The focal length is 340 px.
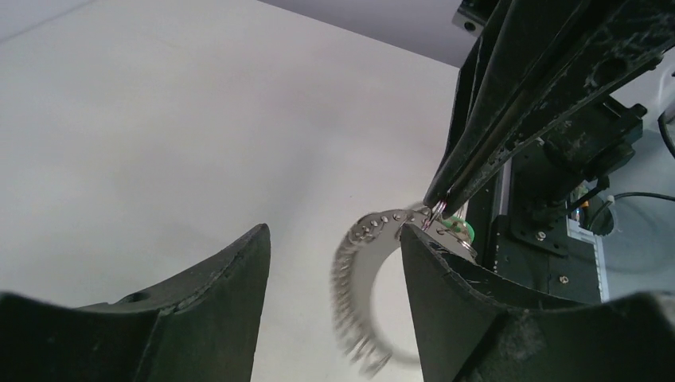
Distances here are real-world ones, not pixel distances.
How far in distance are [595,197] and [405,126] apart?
27.9 centimetres

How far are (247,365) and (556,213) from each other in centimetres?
42.2

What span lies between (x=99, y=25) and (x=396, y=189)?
55.6 centimetres

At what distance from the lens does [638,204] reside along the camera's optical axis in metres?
0.47

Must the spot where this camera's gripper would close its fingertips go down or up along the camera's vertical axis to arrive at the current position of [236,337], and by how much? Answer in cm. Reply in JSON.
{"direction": "down", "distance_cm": 2.4}

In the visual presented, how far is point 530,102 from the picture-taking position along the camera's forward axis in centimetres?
12.3

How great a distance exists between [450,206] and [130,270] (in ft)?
1.02

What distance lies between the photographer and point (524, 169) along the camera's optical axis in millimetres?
443

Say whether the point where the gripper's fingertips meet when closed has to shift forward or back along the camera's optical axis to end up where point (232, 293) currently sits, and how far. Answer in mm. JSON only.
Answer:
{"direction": "back", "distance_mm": 55}

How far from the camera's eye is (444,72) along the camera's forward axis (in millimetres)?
620

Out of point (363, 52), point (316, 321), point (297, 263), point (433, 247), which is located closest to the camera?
point (433, 247)

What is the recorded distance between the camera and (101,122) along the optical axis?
43.2 cm

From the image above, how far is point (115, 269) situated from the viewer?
0.32 m

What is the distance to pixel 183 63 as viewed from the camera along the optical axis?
53.1 cm

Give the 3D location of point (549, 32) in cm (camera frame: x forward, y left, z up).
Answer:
(11.1, -6.8, 5.3)

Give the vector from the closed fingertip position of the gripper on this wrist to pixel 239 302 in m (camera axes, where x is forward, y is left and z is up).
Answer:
(-0.048, 0.027, -0.015)

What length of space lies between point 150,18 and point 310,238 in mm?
513

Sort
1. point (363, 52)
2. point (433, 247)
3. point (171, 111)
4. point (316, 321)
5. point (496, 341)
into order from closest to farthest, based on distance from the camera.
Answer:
point (496, 341)
point (433, 247)
point (316, 321)
point (171, 111)
point (363, 52)

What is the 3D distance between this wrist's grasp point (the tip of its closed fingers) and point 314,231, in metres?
0.23

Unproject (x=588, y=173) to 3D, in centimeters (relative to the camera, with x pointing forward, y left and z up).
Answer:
(36.0, -26.3, 2.1)

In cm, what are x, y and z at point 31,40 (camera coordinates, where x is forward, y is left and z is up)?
(51.0, 46.3, 22.9)

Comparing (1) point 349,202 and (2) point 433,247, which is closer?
(2) point 433,247

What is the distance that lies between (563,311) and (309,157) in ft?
1.36

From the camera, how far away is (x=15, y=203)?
34.9 centimetres

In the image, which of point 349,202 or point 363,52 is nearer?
point 349,202

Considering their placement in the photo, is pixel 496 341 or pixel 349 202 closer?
pixel 496 341

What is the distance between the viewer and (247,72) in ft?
1.76
